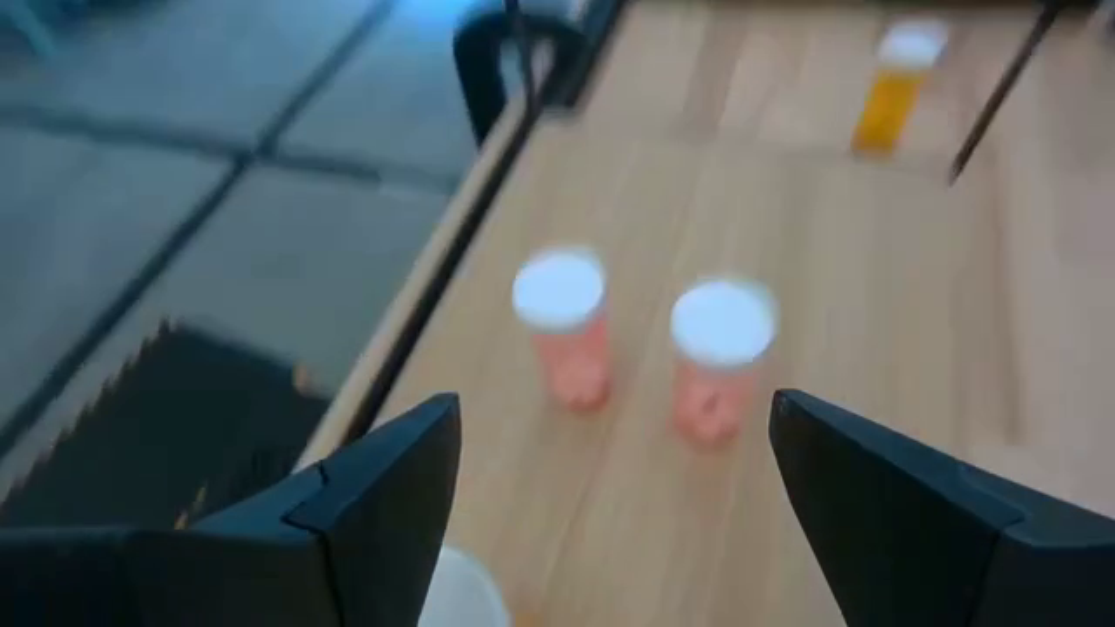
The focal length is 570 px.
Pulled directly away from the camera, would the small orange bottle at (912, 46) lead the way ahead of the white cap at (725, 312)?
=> yes
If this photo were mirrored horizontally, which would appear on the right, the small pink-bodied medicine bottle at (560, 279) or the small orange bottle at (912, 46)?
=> the small pink-bodied medicine bottle
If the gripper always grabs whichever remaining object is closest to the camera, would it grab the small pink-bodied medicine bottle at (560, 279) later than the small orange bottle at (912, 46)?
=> no
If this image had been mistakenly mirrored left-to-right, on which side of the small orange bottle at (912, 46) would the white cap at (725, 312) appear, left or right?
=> right
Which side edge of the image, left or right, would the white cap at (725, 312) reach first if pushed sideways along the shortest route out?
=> right
